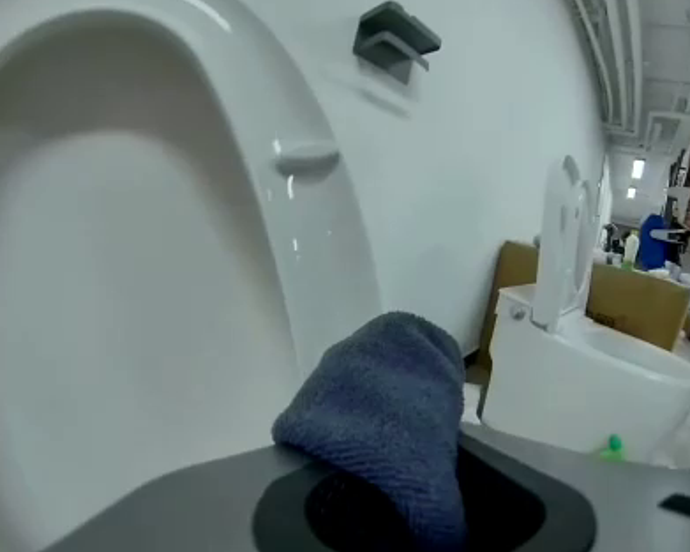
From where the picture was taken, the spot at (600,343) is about 51.7 cm away.
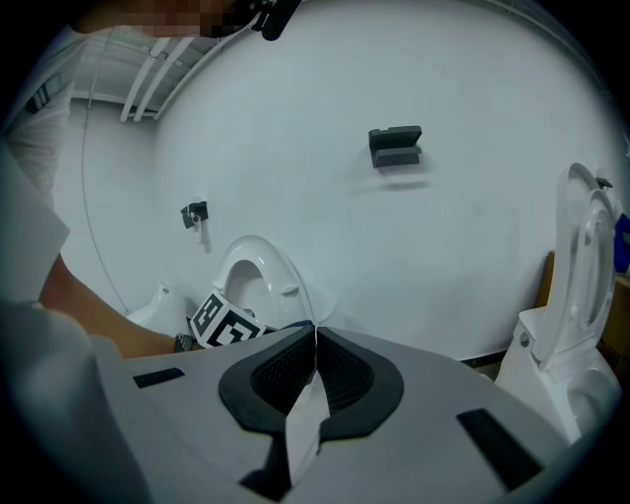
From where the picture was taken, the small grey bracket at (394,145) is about 41.0 cm away.
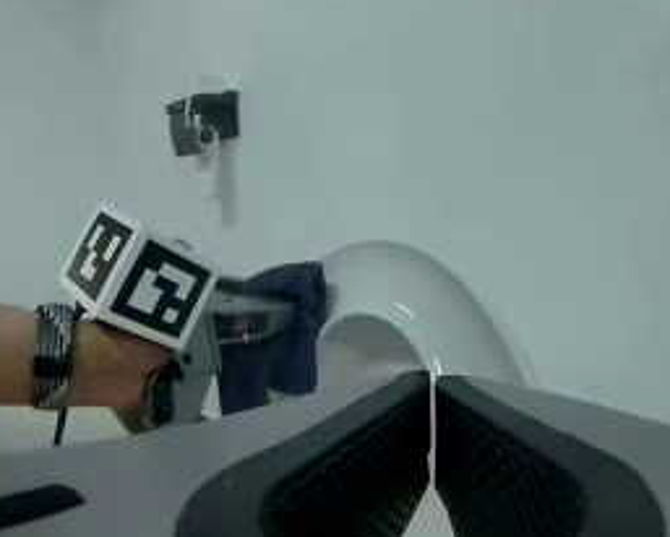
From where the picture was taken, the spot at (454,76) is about 51.9 cm away.
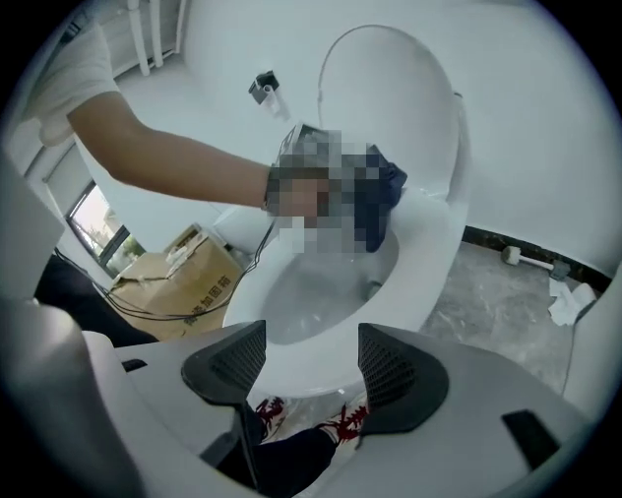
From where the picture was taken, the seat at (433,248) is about 17.0 cm away.
